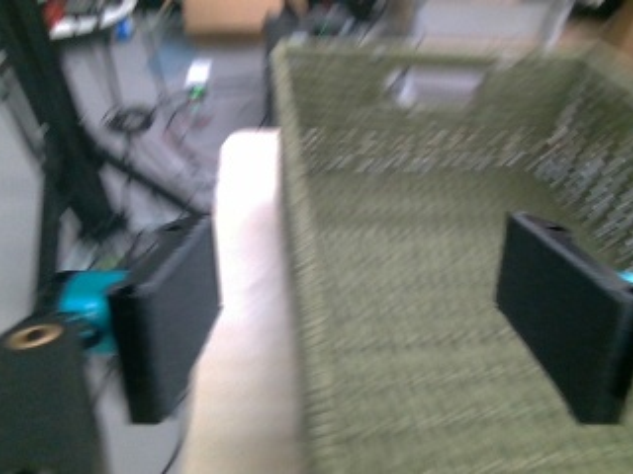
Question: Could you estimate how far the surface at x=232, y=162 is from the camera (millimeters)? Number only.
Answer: 445

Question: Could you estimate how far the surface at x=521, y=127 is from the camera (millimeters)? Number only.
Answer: 394

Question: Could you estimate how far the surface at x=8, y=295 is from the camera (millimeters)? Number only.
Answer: 1014

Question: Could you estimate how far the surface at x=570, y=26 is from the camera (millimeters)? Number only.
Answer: 2400

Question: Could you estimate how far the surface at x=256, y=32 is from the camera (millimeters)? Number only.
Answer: 2229

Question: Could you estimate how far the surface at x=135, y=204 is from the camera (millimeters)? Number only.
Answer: 1210

